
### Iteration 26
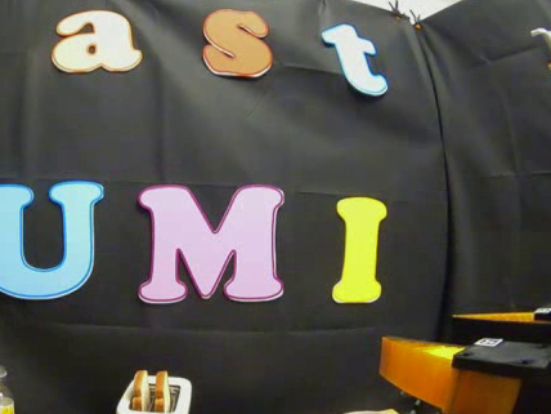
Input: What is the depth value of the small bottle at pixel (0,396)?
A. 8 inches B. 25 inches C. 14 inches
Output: B.

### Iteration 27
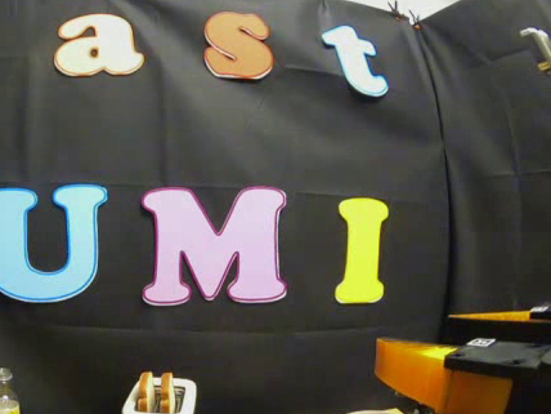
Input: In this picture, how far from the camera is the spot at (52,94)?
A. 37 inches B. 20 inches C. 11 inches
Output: A.
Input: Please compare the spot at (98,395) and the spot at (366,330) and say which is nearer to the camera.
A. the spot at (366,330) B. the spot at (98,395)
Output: B.

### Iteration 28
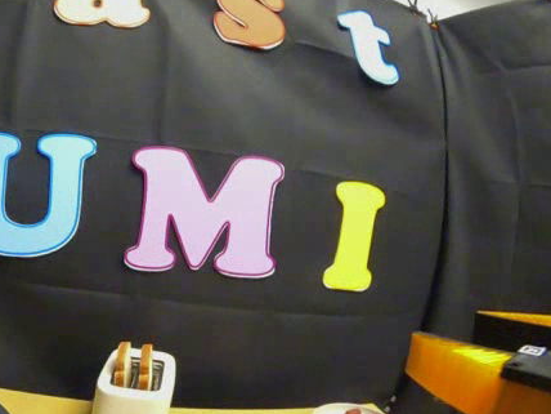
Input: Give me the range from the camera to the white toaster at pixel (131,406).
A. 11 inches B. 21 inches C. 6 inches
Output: B.
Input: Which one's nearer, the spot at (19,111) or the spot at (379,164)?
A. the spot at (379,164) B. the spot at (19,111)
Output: B.
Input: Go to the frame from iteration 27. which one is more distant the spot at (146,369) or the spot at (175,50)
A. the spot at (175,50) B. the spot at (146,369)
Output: A.

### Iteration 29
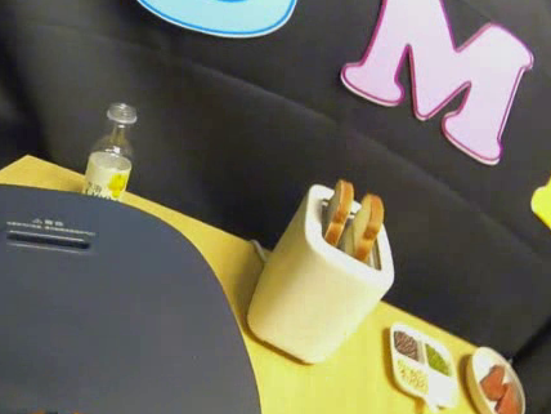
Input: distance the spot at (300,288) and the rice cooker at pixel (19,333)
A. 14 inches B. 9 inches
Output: A.
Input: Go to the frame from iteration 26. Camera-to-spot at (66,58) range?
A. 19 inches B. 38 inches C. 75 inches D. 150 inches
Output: B.
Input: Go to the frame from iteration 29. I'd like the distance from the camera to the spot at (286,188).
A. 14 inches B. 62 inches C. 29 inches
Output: C.
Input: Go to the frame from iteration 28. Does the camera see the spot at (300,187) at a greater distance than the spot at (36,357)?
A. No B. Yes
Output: B.
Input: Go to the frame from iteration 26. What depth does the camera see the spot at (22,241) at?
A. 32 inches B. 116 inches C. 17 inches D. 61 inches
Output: A.
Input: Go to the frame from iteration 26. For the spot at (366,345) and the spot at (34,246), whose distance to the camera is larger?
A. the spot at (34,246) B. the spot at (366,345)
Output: B.
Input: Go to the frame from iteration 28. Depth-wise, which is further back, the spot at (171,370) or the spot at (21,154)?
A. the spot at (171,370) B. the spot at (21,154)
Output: B.
